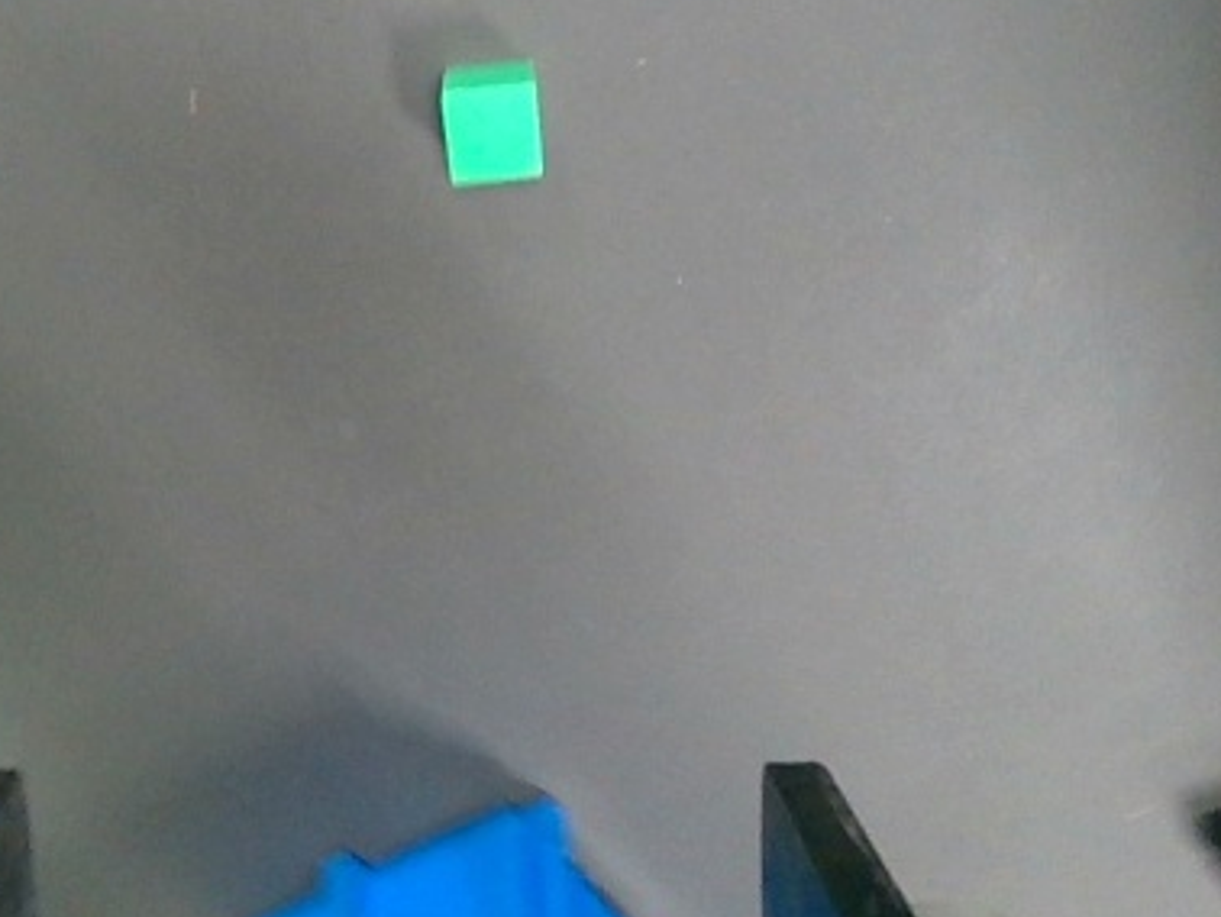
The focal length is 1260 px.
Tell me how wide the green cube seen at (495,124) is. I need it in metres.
0.04 metres
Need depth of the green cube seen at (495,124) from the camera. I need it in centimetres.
49 centimetres
